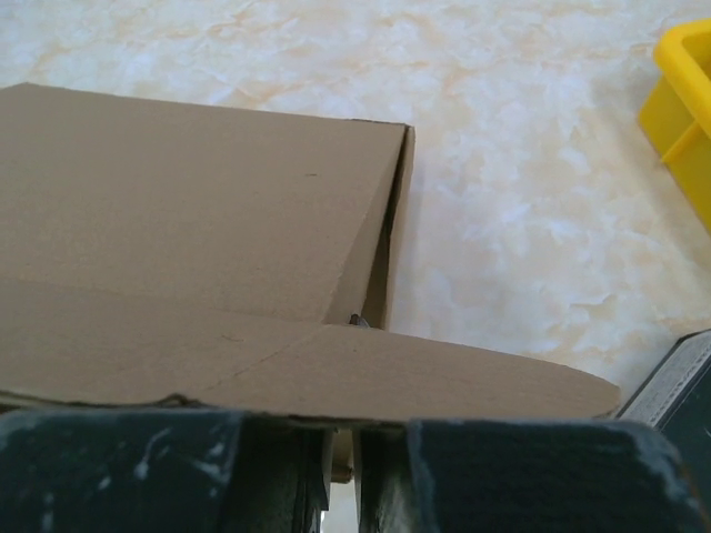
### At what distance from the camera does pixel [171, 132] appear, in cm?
23.7 centimeters

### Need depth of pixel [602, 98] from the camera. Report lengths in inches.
12.7 inches

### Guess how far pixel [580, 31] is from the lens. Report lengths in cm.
35.2 centimeters

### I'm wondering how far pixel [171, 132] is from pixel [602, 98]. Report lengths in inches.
11.9 inches

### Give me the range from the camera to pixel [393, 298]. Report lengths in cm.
26.5 centimeters

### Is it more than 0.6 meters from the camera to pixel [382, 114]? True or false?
false

